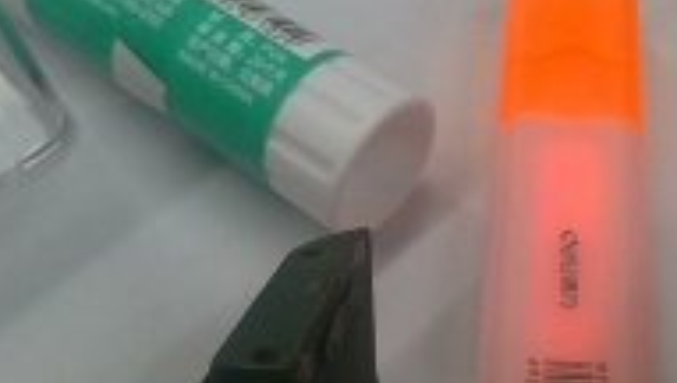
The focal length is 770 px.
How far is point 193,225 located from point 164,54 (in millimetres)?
28

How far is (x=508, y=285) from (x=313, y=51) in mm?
47

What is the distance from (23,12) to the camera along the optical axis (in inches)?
5.98

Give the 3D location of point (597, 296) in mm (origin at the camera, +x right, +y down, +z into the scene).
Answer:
(36, 14, 103)

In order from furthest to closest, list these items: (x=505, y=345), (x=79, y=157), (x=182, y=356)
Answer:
1. (x=79, y=157)
2. (x=182, y=356)
3. (x=505, y=345)

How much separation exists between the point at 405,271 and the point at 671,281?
44mm

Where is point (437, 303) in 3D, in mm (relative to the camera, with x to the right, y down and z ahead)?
(16, 18, 122)

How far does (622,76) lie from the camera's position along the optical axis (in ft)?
0.409

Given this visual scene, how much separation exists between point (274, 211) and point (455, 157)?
0.033m

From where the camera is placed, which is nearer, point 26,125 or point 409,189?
point 409,189

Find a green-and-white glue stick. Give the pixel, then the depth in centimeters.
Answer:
(193, 40), 12.8 centimeters

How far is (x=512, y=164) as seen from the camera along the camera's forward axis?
11.9cm

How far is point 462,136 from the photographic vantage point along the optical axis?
14.2 cm

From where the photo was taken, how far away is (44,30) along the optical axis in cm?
15.1

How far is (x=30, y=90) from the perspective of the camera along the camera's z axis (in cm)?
15.3

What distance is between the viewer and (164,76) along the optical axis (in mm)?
131

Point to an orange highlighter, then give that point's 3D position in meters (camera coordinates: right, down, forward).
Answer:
[565, 345], at (0.031, 0.021, 0.099)

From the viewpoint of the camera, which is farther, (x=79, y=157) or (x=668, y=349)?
(x=79, y=157)

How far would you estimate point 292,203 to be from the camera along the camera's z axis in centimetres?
12.6
